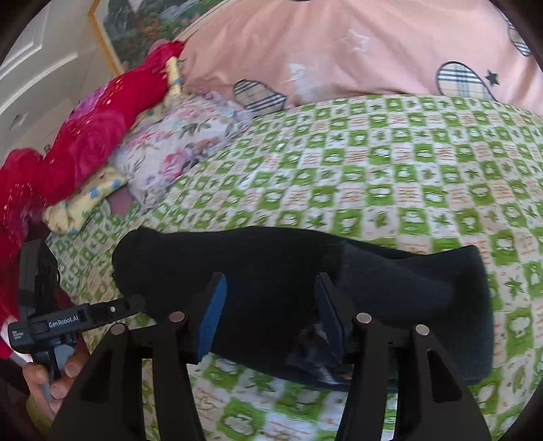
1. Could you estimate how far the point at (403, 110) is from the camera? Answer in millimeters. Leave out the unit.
307
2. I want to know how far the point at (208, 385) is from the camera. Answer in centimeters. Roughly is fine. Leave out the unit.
15
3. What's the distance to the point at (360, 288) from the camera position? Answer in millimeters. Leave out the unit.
128
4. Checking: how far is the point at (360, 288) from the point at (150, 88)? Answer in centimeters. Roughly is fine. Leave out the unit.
74
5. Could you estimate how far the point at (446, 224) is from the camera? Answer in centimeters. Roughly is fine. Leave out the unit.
18
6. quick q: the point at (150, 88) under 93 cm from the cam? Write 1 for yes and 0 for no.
1
